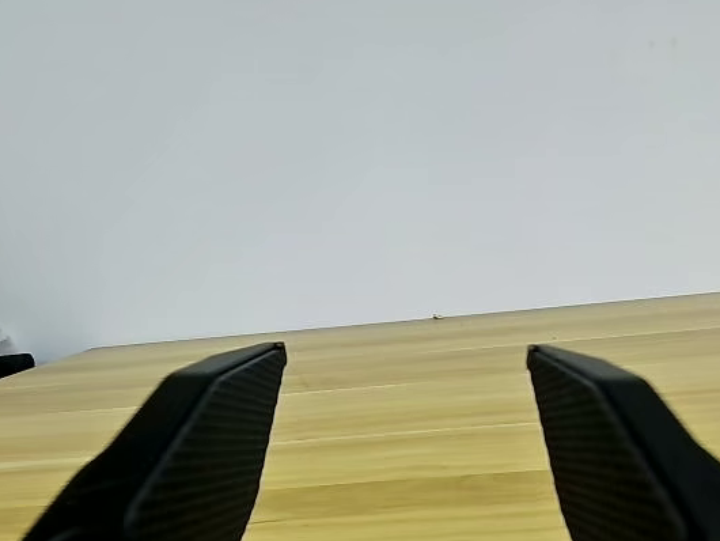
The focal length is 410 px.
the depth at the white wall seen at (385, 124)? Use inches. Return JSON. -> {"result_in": 26.0}
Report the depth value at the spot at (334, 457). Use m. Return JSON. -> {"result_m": 0.303}
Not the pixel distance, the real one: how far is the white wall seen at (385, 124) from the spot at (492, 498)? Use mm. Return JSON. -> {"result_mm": 560}
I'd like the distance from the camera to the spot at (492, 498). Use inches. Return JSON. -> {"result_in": 9.2}
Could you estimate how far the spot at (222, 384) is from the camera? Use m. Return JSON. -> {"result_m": 0.069}
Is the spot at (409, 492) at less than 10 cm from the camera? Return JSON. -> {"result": false}
